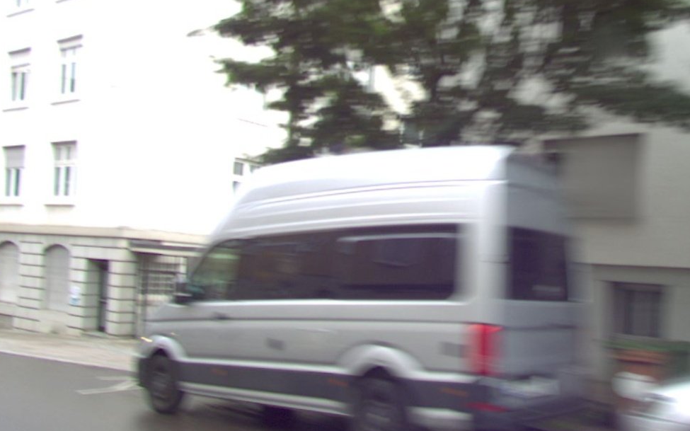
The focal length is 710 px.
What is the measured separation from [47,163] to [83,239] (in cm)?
362

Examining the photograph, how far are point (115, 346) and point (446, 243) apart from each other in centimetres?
1716

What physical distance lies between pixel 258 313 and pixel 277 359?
0.59 meters

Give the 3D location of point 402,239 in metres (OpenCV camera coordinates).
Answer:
(0.52, 0.21, 6.30)

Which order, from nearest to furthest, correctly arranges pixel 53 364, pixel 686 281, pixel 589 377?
1. pixel 589 377
2. pixel 686 281
3. pixel 53 364

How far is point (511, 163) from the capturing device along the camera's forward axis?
6205 millimetres

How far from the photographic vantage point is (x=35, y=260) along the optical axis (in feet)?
86.3

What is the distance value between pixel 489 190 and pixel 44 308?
2328cm

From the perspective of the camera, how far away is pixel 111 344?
2179 centimetres

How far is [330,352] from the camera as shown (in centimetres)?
686

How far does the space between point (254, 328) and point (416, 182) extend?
2449 millimetres

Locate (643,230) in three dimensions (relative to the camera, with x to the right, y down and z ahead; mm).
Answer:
(5009, 222, 11294)

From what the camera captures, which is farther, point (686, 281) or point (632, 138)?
point (632, 138)

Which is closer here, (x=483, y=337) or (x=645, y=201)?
(x=483, y=337)

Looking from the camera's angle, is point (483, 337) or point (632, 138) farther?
point (632, 138)

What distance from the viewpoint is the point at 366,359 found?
6.51 meters

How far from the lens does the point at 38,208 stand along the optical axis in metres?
26.4

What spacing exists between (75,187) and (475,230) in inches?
865

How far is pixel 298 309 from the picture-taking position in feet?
24.0

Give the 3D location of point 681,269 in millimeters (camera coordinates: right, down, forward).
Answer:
(5469, 841, 10848)

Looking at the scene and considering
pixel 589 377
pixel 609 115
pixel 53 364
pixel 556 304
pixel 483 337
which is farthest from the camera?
pixel 53 364

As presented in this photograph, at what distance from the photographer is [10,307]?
27.2m

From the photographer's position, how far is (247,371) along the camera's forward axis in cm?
769
